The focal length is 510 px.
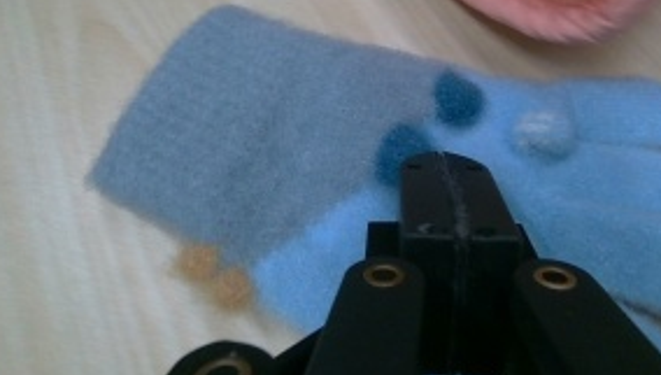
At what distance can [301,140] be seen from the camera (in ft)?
0.335

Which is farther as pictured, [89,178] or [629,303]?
[89,178]

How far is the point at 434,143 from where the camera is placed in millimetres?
99

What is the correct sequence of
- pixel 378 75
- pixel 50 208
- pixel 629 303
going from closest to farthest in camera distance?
1. pixel 629 303
2. pixel 378 75
3. pixel 50 208

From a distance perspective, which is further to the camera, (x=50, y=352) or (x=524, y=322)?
(x=50, y=352)

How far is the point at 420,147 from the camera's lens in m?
0.098

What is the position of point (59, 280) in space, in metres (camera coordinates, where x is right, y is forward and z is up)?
(-0.061, 0.124, -0.021)

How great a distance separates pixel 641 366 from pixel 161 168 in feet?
0.358

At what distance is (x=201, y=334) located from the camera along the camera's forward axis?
115 mm

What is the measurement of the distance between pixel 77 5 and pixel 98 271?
7.8 centimetres

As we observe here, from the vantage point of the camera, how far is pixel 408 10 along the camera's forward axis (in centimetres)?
13.2

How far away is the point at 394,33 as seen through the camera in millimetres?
130

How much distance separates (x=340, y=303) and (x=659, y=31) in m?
0.114

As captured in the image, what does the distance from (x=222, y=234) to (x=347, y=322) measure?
0.180ft

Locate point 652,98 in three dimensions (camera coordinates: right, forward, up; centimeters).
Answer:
(7.6, 11.0, 2.1)

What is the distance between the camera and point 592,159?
0.092 m

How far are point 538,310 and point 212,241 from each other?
76 mm

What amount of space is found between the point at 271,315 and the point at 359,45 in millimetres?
70

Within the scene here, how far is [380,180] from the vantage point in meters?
0.097

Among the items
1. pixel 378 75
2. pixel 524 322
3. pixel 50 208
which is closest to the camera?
pixel 524 322

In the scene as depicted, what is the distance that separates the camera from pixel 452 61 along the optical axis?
0.125m

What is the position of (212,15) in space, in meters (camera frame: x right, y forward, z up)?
(-0.032, 0.140, 0.047)

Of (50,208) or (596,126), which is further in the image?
(50,208)
